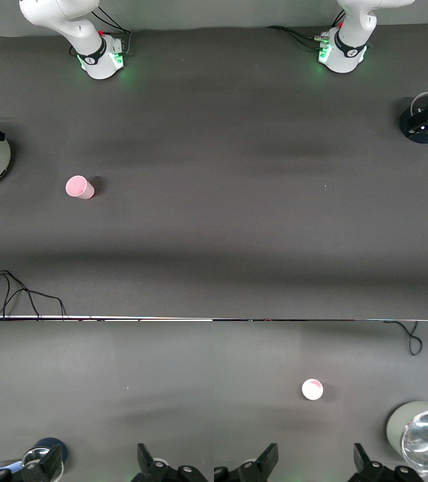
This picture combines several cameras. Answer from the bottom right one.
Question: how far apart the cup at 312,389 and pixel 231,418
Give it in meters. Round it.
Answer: Approx. 0.41 meters

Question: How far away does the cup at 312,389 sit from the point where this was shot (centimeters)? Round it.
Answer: Approx. 55 centimeters

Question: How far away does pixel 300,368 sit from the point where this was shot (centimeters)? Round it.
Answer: Approx. 54 centimeters

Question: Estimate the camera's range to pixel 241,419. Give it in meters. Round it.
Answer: Approx. 0.60 meters

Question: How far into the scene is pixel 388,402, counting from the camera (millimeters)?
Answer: Approx. 556 millimeters

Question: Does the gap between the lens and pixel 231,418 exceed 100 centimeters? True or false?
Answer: False

